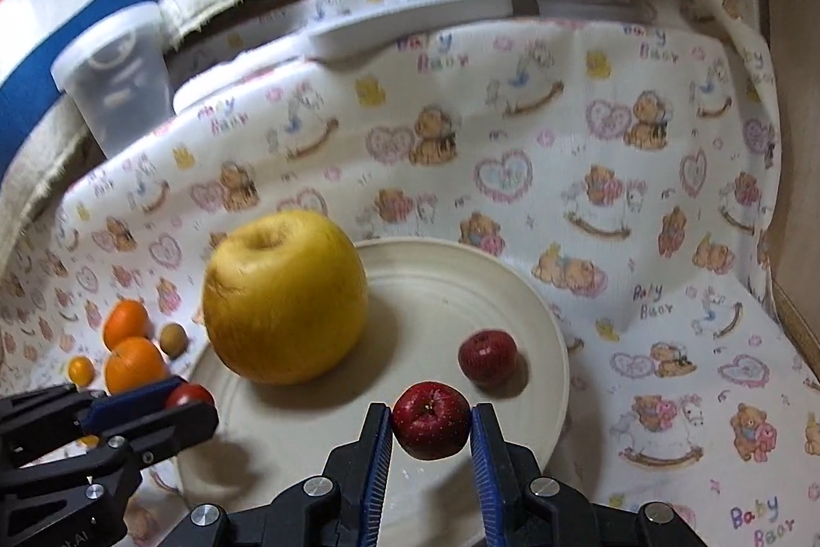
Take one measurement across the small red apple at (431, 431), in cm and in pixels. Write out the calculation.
Actual size ≈ 2.5 cm
Endpoints: (431, 381), (431, 459)
Size in the image = 459 − 381 = 78 px
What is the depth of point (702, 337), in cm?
20.1
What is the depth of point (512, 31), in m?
0.162
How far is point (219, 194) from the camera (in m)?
0.221
